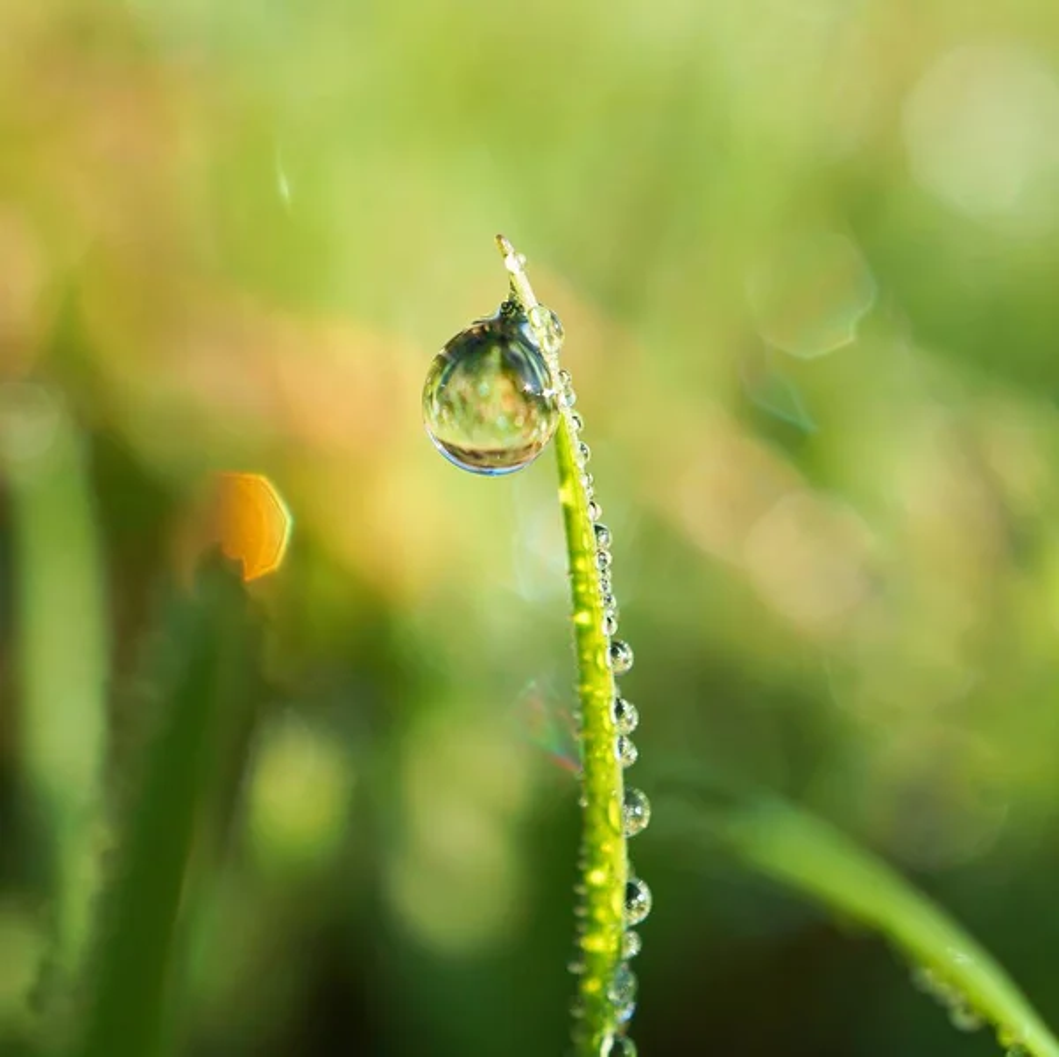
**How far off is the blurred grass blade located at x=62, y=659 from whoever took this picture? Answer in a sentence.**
Seen from the camera, the blurred grass blade located at x=62, y=659 lies at a depth of 0.052 m.

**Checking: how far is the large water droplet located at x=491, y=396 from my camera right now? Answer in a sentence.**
From the lens, the large water droplet located at x=491, y=396 is about 0.037 m away.

